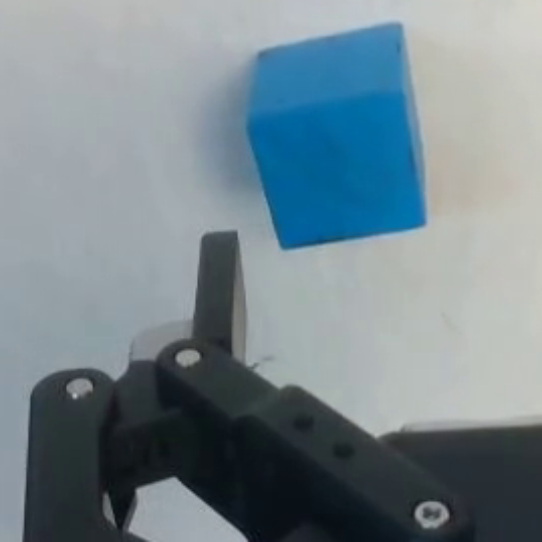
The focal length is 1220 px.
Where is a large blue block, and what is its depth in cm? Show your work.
Location: (331, 133)
Edge pixels: (318, 38), (350, 239)
Apparent size = √((350 − 318)² + (239 − 38)²) = 204 px
Actual size ≈ 6.7 cm
Distance = focal length × actual size / apparent size = 1220 × 6.7 / 204 = 40.1 cm
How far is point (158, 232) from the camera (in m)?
0.462
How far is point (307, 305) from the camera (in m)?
0.478
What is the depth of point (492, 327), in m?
0.478
